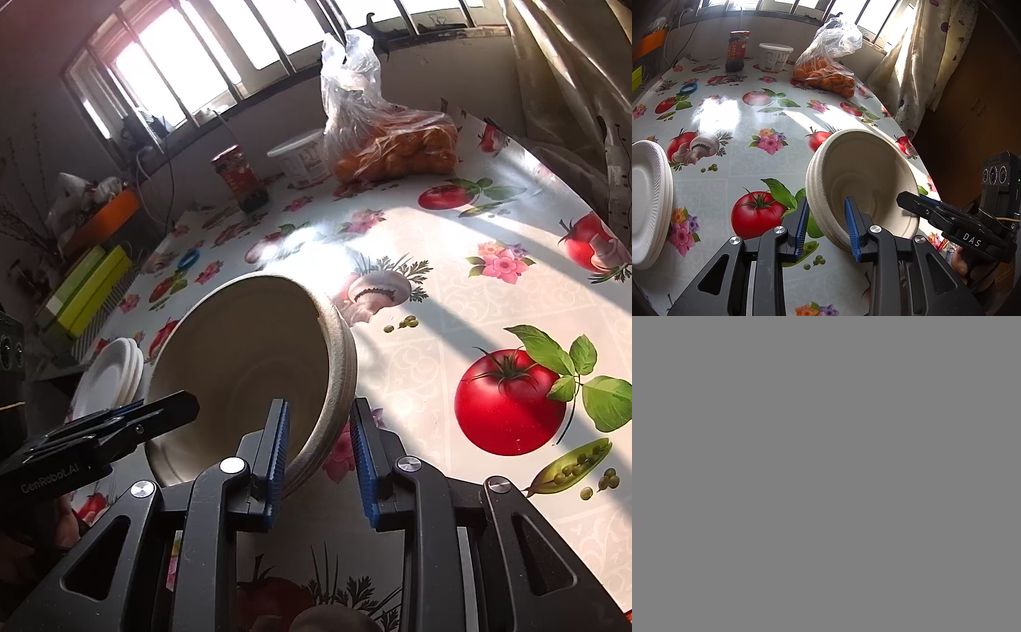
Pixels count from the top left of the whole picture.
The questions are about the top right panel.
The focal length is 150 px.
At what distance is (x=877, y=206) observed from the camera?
0.178 metres

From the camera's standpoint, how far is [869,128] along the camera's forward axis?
0.357 m

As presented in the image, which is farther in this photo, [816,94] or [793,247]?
[816,94]

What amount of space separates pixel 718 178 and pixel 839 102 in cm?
35.6

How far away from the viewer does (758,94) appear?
0.293 metres

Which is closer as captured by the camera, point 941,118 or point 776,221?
point 776,221

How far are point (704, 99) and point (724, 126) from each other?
12.4 centimetres

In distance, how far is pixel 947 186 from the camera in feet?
2.333

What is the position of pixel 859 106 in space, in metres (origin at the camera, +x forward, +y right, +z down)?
(0.436, 0.108, -0.178)

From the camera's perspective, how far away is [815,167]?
11.3cm

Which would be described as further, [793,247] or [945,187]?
[945,187]

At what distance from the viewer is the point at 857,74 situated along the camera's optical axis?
667 millimetres

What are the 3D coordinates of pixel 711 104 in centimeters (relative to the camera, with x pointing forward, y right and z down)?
(22.3, -23.4, -12.2)

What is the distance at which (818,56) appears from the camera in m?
0.371

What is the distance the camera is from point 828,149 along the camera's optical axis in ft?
0.430

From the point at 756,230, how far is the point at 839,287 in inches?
4.44

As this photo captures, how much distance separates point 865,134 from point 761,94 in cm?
26.4

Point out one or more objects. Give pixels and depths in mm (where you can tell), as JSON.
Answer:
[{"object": "plates", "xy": [649, 206]}, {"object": "bowls", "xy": [861, 185], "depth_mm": 184}, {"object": "table", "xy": [741, 156], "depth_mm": 186}]
